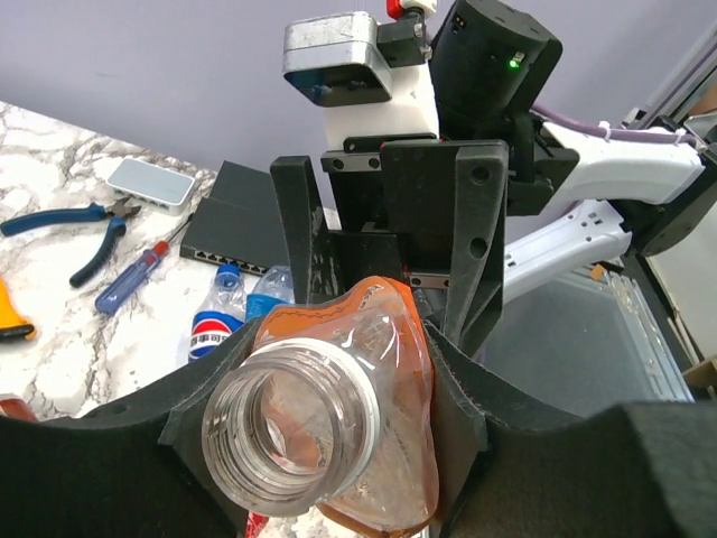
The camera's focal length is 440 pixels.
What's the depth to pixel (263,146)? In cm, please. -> Maybe 72.1 centimetres.
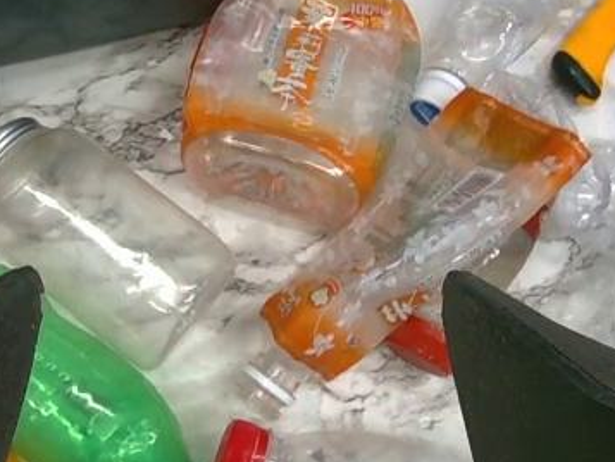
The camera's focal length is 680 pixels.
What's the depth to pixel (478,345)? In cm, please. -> Maybe 12.7 centimetres.
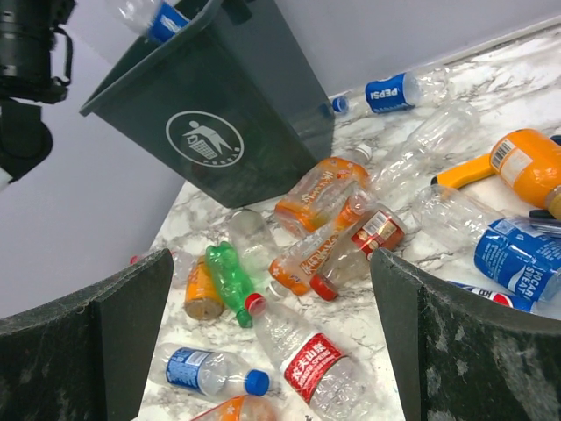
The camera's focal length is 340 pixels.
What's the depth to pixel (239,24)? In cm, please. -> Maybe 47.0 centimetres.
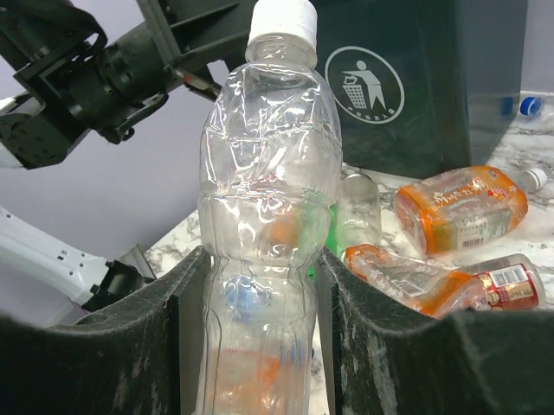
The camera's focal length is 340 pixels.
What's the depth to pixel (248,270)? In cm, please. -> Maybe 12.0 centimetres.
